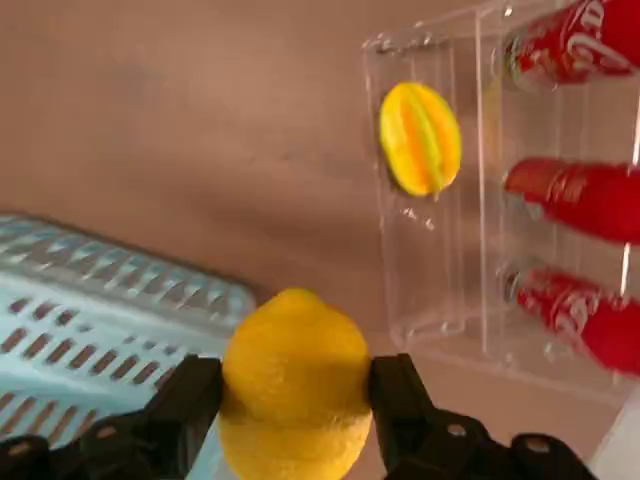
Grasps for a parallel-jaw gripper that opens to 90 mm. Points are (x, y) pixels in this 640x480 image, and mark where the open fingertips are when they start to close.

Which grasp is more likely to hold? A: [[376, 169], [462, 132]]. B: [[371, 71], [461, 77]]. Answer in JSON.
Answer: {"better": "A", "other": "slips"}

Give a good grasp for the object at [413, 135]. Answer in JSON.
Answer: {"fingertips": [[373, 160], [459, 120]]}

